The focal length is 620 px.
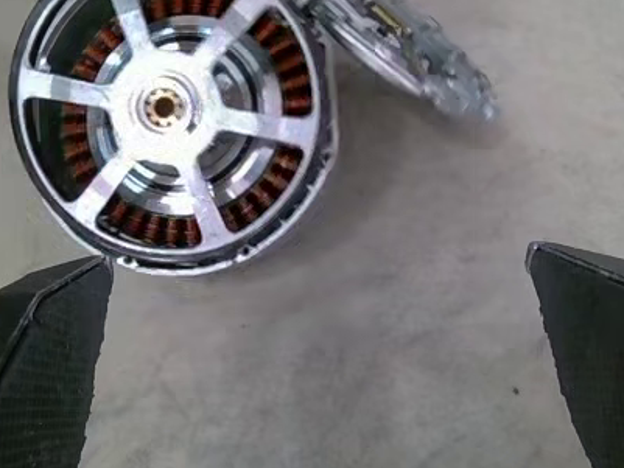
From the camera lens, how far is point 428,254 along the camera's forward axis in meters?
0.179

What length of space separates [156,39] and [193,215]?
0.151 ft

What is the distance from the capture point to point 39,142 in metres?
0.154

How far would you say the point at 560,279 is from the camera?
0.095 m

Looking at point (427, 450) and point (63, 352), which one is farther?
point (427, 450)

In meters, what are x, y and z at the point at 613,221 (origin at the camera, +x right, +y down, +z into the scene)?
(0.088, -0.004, 0.185)

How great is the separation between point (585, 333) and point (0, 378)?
0.075m

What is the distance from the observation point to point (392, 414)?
15.5cm

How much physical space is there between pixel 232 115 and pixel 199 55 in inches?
0.67

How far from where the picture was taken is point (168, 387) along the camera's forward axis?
0.161 meters

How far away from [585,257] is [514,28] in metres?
0.161

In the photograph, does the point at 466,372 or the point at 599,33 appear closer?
the point at 466,372

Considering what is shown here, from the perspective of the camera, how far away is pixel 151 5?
153 millimetres

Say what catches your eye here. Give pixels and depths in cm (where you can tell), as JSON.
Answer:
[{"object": "lid", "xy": [385, 24]}, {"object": "spoked rotor", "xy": [168, 108], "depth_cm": 15.3}, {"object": "motor housing", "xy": [299, 171], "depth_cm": 15.5}]

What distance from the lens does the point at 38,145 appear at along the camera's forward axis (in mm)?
154

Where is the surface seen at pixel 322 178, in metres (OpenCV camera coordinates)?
(0.003, -0.015, 0.159)

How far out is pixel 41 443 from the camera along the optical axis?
7.0cm

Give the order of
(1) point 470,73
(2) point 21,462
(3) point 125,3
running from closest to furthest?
(2) point 21,462 < (3) point 125,3 < (1) point 470,73
